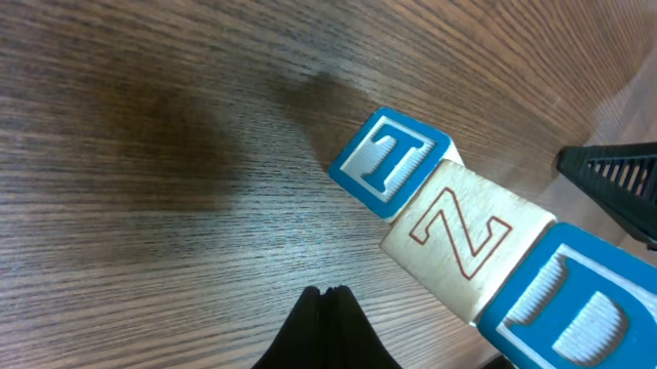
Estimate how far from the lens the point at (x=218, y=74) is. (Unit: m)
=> ~0.077 metres
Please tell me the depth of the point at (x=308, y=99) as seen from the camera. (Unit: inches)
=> ~3.7 inches
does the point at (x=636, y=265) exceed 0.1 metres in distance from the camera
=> no
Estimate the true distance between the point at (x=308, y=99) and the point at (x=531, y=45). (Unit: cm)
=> ~11.6 centimetres
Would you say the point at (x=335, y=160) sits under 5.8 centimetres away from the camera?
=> no
